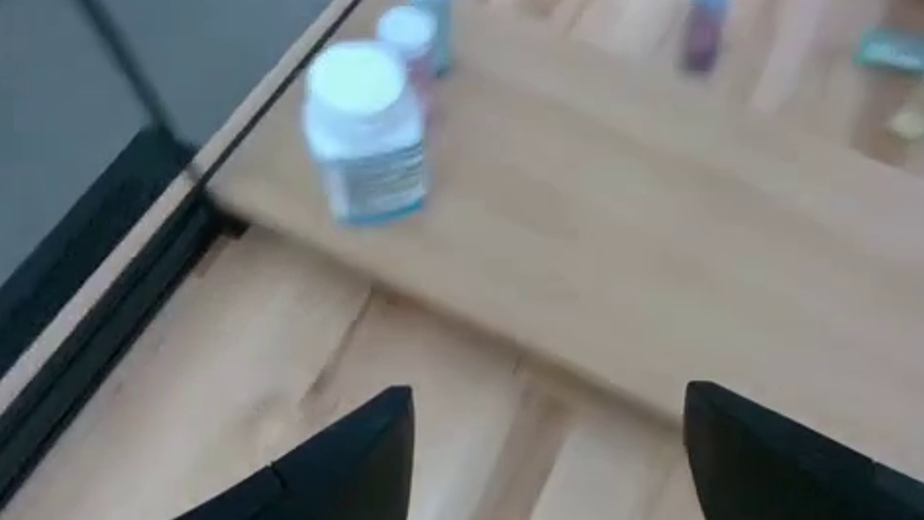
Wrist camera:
Query: For my lab report, what is the width of the white cap at (409, 24)? Answer in centimeters. Digits only.
Result: 3
Query: Work out how far the white cap at (409, 24) is from the camera's viewpoint. Answer in centimeters. Digits only.
Result: 30
